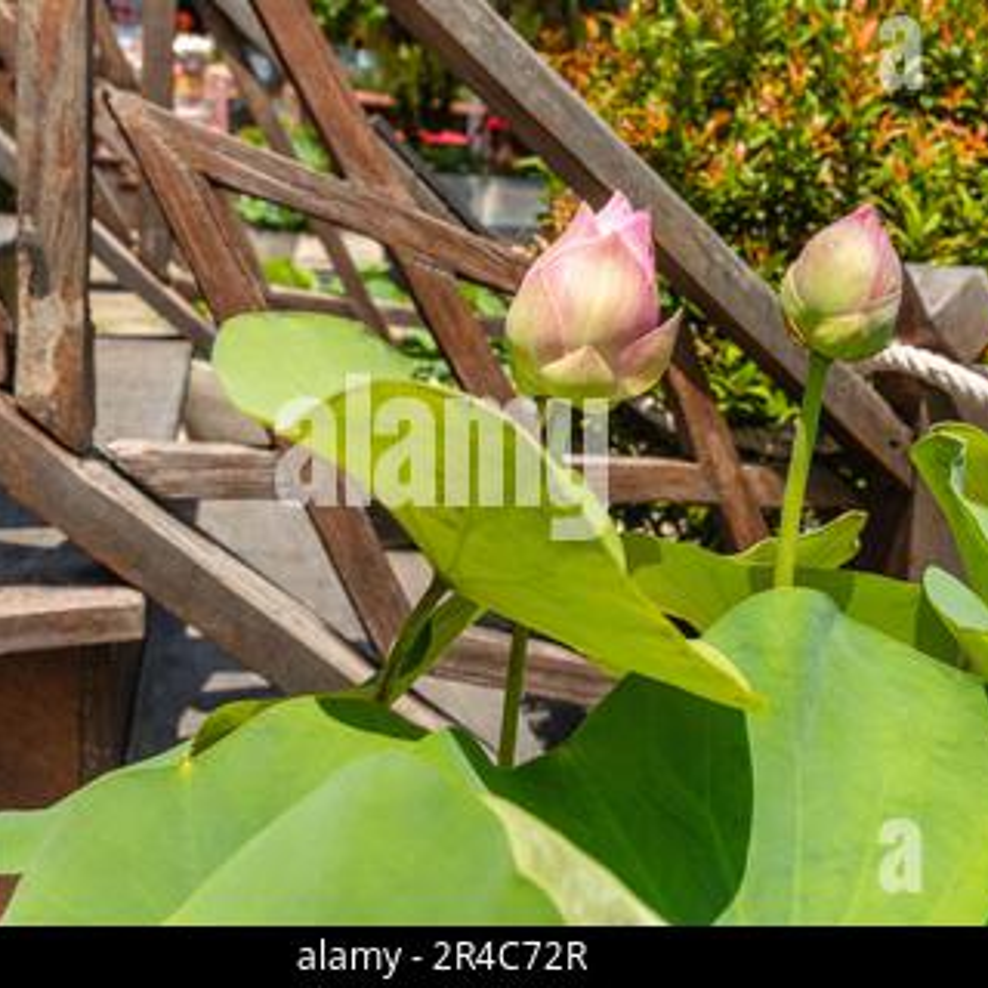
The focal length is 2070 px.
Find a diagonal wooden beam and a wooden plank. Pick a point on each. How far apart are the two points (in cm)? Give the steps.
Diagonal wooden beam: at (248, 294), depth ~ 223.1 cm
Wooden plank: at (622, 477), depth ~ 238.0 cm
Gap across the image ~ 45.8 cm
Depth gap = 238.0 - 223.1 = 14.9 cm
Straight-line distance = sqrt(gap across the image**2 + depth gap**2) = sqrt(45.8**2 + 14.9**2) = 48.2 cm
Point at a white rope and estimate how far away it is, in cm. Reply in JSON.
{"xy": [955, 387], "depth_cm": 210.7}
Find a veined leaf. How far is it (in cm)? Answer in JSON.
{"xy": [301, 835], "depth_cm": 109.9}
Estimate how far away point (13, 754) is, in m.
2.337
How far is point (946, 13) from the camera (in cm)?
253.9
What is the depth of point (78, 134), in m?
2.082
